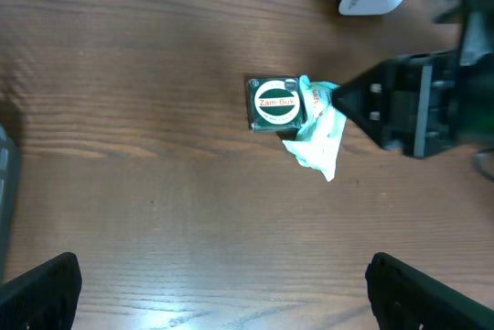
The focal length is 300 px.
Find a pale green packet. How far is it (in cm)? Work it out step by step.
Location: (315, 146)
Edges: (306, 166), (329, 82)
Size in pixels = √((329 - 306)² + (166 - 82)²) = 87 px
True size ≈ 11.0 cm
Distance = focal length · true size / size in pixels = 300 · 11.0 / 87 = 37.9 cm
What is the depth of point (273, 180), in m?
0.372
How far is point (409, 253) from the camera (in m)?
0.374
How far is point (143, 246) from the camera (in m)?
0.346
